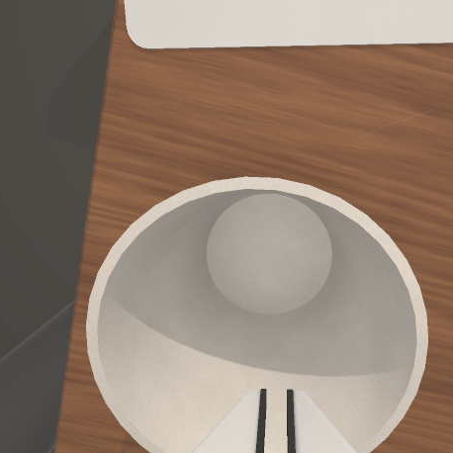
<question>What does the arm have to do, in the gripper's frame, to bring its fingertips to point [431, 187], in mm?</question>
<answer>It's 69 millimeters to the right, 34 millimeters up and 102 millimeters forward.</answer>
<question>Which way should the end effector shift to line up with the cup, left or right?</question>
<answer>Left, no doubt.</answer>
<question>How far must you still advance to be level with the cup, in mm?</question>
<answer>95 millimeters forward.</answer>
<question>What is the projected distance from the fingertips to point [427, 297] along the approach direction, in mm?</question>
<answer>Approx. 101 millimeters.</answer>
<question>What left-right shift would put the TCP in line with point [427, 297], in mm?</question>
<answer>71 millimeters to the right, roughly.</answer>
